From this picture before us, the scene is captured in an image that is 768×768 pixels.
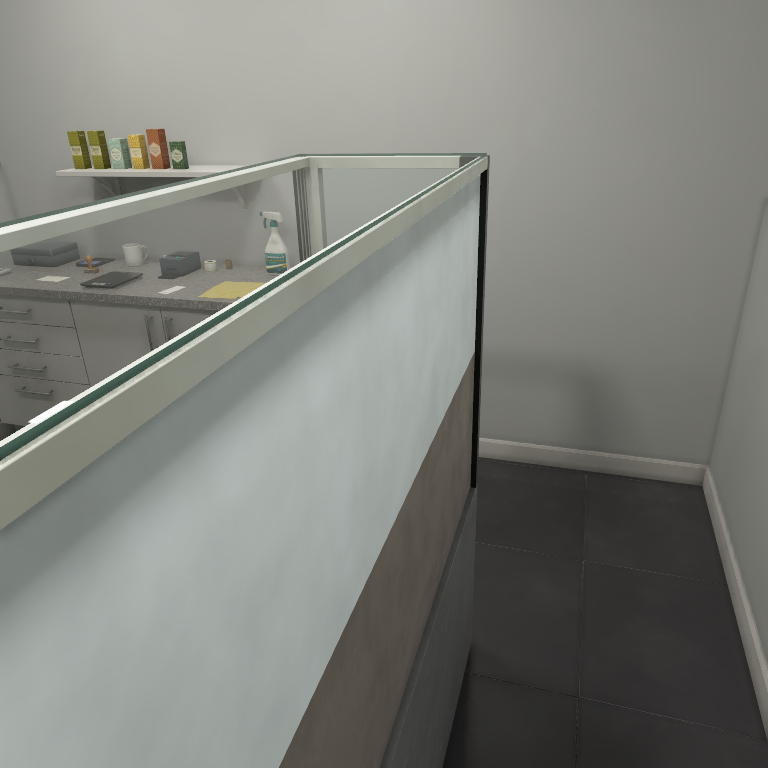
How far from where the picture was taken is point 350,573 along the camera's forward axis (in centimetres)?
77.2

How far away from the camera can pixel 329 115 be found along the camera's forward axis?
2.583 m

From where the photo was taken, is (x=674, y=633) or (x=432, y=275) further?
(x=674, y=633)

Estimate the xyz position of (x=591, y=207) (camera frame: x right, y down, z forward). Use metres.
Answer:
(0.793, -0.675, 2.433)

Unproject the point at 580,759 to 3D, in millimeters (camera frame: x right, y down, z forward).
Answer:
(508, 971, 1647)

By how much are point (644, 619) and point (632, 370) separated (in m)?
1.019

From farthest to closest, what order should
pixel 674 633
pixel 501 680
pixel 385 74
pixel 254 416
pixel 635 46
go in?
pixel 385 74
pixel 635 46
pixel 674 633
pixel 501 680
pixel 254 416

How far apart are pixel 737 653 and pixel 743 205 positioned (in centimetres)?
151.5

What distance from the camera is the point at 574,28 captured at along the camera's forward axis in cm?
221.3

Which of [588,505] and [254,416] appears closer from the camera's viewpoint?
[254,416]

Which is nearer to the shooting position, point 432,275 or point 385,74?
point 432,275

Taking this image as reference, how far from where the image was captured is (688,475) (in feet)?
9.000

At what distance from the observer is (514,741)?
169.7cm

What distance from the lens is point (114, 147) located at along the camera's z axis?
9.023ft

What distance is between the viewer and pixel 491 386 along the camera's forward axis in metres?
2.861

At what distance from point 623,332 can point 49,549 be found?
8.421 ft

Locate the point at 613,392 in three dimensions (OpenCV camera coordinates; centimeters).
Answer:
(97.6, 3.6, 270.5)

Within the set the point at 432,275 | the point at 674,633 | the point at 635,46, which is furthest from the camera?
the point at 635,46

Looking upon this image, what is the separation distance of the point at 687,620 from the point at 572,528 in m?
0.543

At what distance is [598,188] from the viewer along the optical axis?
2.399 metres

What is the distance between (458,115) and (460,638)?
186.3 cm

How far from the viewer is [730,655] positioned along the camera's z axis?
6.334 feet

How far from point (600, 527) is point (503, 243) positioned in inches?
47.12
